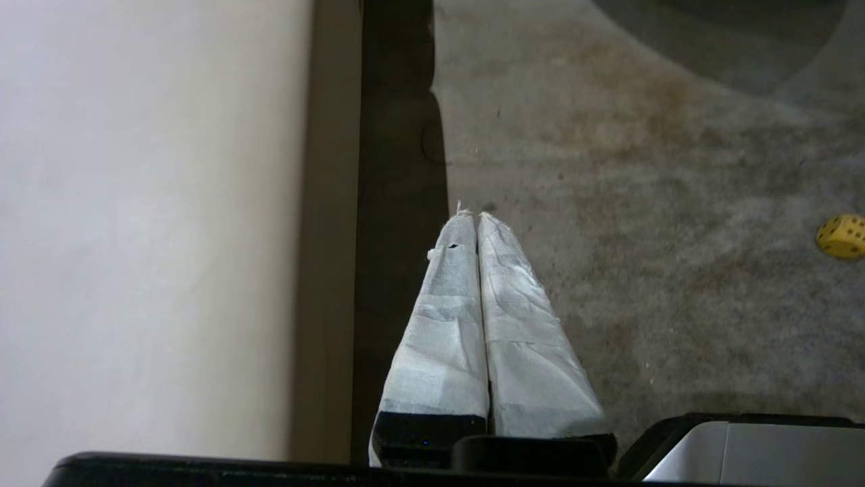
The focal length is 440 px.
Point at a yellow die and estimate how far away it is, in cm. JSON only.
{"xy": [842, 230], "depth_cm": 65.9}
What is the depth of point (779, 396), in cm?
62.5
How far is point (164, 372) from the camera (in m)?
0.24
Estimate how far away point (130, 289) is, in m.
0.26
